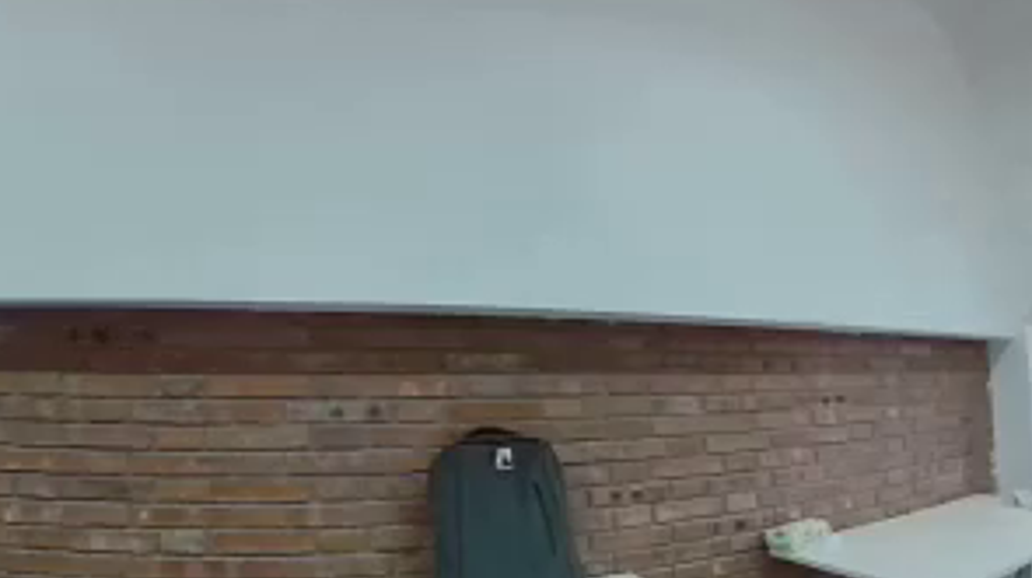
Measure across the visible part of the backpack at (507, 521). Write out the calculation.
Physical size ≈ 27.3 cm
Edges: (434, 529), (569, 515)
Size in pixels = √((569 - 434)² + (529 - 515)²) = 136 px
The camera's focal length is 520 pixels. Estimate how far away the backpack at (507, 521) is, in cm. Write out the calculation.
Depth = focal length × physical size / size in pixels = 520 × 27.3 / 136 = 104.4 cm
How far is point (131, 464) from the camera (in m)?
0.990
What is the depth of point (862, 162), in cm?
157.1
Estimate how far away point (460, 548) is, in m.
0.957
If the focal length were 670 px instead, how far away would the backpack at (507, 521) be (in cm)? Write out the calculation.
Depth = focal length × physical size / size in pixels = 670 × 27.3 / 136 = 134.5 cm
